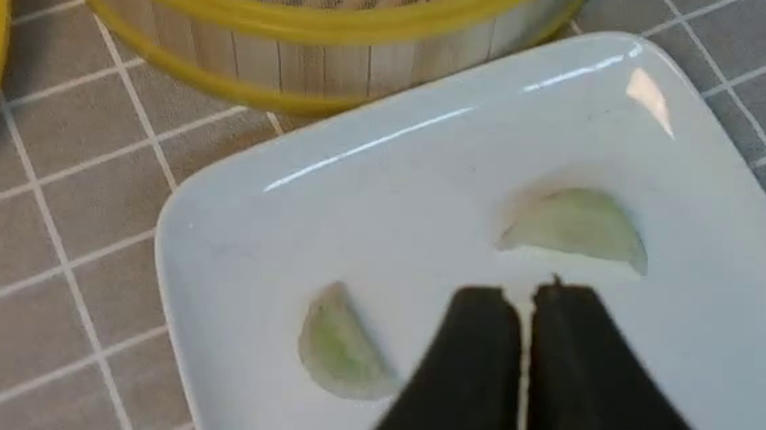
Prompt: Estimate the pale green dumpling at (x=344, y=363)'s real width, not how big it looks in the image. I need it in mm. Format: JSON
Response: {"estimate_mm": 26}

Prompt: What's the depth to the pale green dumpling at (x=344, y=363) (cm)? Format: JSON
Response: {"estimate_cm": 44}

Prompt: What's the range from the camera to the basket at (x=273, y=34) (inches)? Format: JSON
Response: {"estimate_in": 18}

